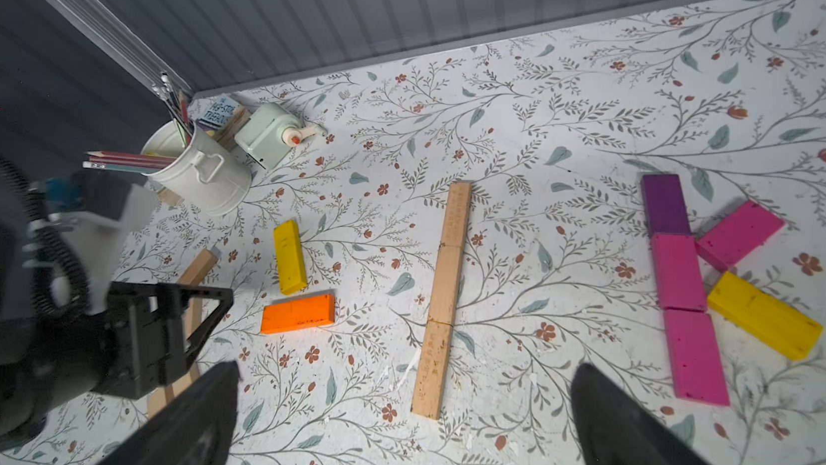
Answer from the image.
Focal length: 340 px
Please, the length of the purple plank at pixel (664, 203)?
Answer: Measured end to end, the purple plank at pixel (664, 203) is approximately 2.2 in.
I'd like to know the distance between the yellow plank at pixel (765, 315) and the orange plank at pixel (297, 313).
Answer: The distance from the yellow plank at pixel (765, 315) to the orange plank at pixel (297, 313) is 16.7 in.
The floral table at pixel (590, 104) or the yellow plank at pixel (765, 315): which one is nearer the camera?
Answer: In the comparison between the floral table at pixel (590, 104) and the yellow plank at pixel (765, 315), the closer to the camera is the yellow plank.
